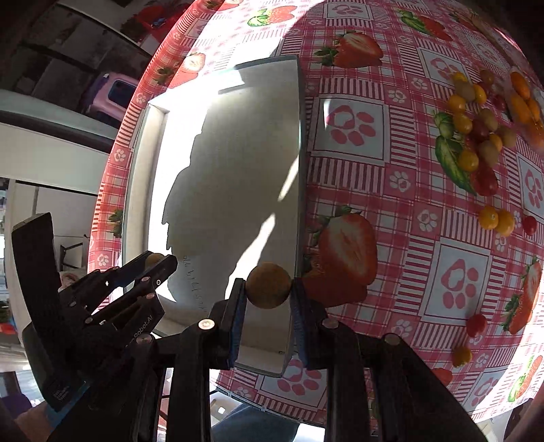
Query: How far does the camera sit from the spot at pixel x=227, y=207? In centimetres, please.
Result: 19.7 cm
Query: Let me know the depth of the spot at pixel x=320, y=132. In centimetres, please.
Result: 17.3 cm
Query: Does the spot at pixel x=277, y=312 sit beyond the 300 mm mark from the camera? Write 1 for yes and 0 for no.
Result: 0
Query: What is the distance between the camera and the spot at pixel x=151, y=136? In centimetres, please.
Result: 22.8 cm
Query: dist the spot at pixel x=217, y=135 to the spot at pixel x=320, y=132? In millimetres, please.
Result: 111 mm
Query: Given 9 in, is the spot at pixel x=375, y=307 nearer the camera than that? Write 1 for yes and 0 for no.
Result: 1
